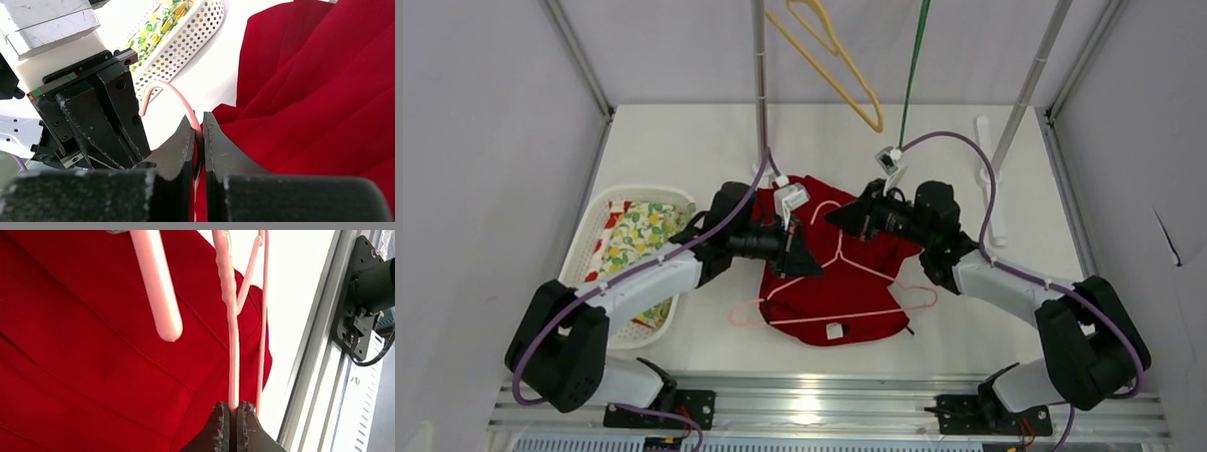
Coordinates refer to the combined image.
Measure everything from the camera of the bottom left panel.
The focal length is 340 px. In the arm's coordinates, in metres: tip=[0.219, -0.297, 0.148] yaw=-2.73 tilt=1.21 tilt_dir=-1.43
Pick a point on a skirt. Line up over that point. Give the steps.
Skirt: pixel (64, 352)
Where the gripper would land: (138, 428)
Gap right in the image ≈ -0.054 m
Gap up in the image ≈ 0.048 m
Image right, in the arm's axes = (cos(yaw), sin(yaw)) = (cos(-2.73), sin(-2.73)) = (-0.916, -0.400)
Image up, in the arm's axes = (-sin(yaw), cos(yaw)) = (0.400, -0.916)
Move = gap right × image right + gap up × image up = -0.054 × (-0.916, -0.400) + 0.048 × (0.400, -0.916) = (0.069, -0.022) m
Goal = tip + move = (0.219, -0.297) + (0.069, -0.022) = (0.288, -0.319) m
Distance to move = √(0.069² + (-0.022)²) = 0.072 m
Lined up before moving (within 0.02 m)? 0.072 ≥ 0.02, so no
